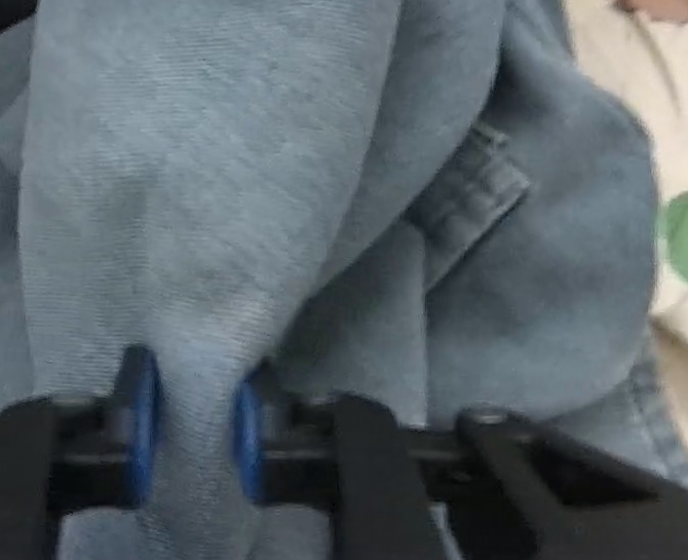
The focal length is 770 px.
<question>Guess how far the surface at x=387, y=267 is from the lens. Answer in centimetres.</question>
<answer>about 21.8 centimetres</answer>
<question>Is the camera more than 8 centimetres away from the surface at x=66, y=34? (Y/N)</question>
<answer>Y</answer>
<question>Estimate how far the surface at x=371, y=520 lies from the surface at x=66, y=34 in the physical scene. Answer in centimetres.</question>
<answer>about 13.6 centimetres</answer>
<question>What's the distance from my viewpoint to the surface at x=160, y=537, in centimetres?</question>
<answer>about 15.2 centimetres</answer>
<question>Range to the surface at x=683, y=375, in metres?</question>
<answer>about 0.308 metres</answer>
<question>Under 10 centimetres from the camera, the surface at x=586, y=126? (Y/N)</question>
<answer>N</answer>
